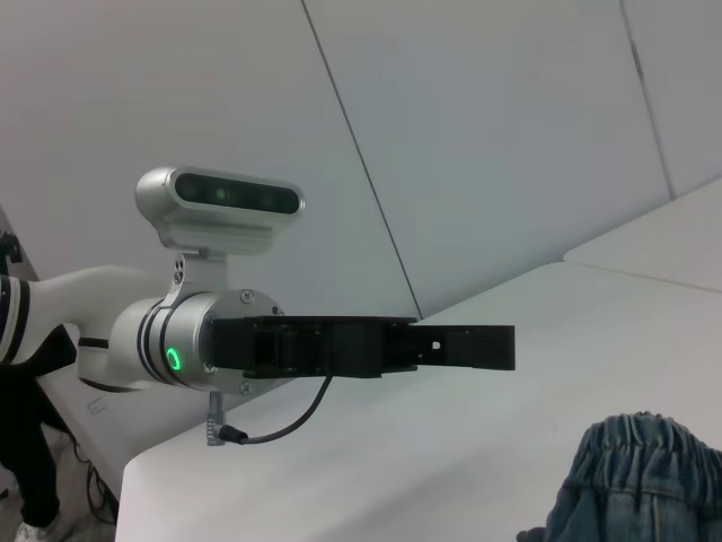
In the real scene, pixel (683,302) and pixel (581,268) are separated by 195 millimeters, point to point.
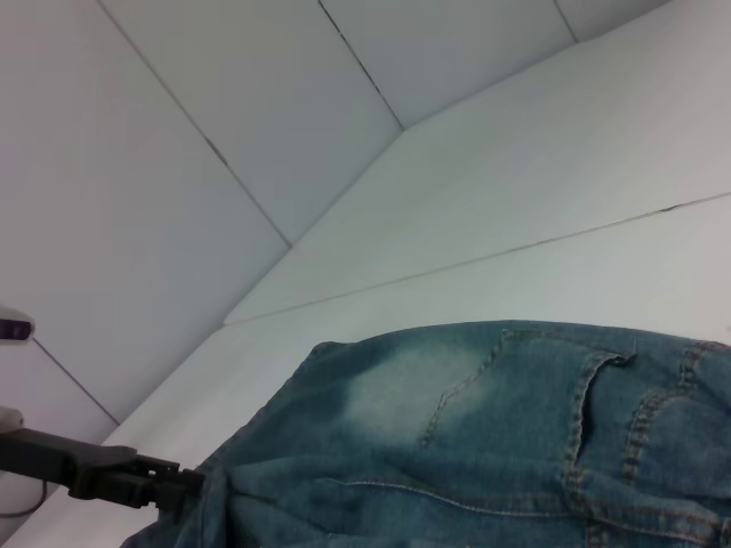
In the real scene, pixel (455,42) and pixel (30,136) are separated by 676 millimeters, point to point.
